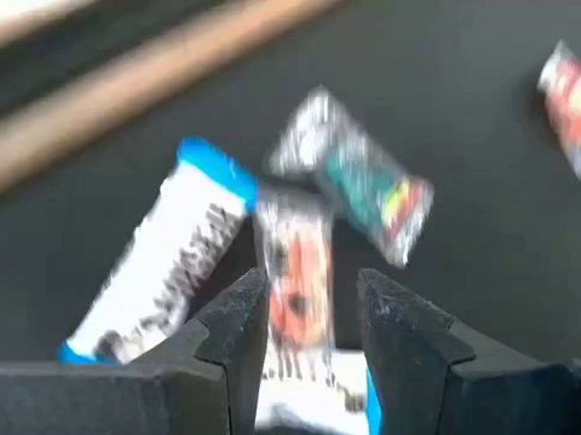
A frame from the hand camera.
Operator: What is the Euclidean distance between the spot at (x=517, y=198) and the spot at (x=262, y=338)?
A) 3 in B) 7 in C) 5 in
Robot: B) 7 in
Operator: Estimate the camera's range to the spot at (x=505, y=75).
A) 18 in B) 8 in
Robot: B) 8 in
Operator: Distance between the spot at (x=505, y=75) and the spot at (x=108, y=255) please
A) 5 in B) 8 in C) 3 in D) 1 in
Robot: B) 8 in
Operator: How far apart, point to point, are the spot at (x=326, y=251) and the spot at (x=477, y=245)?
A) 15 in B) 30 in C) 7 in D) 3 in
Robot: D) 3 in
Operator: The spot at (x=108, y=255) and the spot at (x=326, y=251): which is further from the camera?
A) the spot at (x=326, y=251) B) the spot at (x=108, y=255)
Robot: A) the spot at (x=326, y=251)
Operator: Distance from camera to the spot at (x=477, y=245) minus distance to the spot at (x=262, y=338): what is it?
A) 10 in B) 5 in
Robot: B) 5 in
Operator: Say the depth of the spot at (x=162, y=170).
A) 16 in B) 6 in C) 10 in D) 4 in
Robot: B) 6 in
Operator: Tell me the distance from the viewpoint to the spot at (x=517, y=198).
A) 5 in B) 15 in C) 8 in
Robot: C) 8 in
